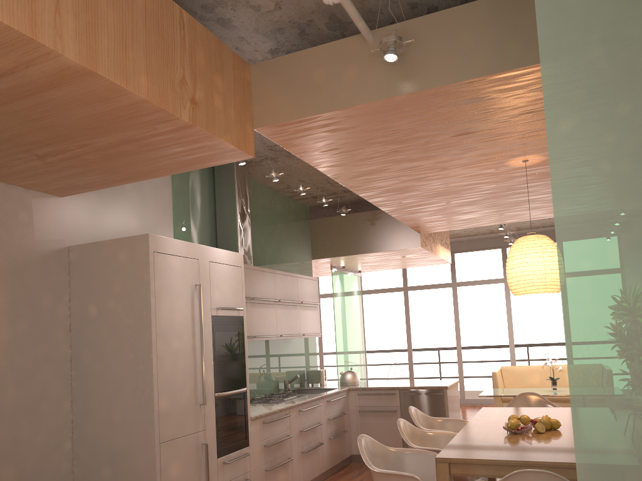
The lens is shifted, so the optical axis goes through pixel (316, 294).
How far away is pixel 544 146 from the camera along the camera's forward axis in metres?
3.92

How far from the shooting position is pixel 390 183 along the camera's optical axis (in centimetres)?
468

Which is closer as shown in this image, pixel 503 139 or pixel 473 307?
pixel 503 139

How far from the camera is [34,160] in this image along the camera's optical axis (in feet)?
10.3

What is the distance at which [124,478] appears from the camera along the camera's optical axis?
3638mm

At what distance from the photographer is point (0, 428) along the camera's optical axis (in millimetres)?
3358

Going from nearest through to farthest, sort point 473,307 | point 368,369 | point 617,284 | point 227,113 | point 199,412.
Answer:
point 617,284 < point 227,113 < point 199,412 < point 473,307 < point 368,369

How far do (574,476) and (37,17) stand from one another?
316cm

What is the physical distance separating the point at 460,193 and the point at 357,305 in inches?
178

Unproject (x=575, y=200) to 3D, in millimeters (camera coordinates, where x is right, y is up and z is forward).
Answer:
(755, 275, 1616)

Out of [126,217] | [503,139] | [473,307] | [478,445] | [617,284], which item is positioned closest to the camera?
[617,284]

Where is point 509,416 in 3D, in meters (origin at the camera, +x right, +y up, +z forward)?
(1.56, -0.99, 4.48)

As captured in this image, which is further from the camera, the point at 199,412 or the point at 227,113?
the point at 199,412

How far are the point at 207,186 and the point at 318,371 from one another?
2863 mm

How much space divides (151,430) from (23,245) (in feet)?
4.82

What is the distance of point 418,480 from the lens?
324 centimetres

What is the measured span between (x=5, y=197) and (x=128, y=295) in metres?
0.97

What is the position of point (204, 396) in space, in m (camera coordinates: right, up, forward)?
(-0.82, -0.74, 4.00)

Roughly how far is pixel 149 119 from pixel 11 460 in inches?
89.8

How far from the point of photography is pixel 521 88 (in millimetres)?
2942

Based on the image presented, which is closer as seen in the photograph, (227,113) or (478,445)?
(227,113)

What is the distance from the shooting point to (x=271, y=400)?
5.61 meters

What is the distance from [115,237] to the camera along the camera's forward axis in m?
4.37
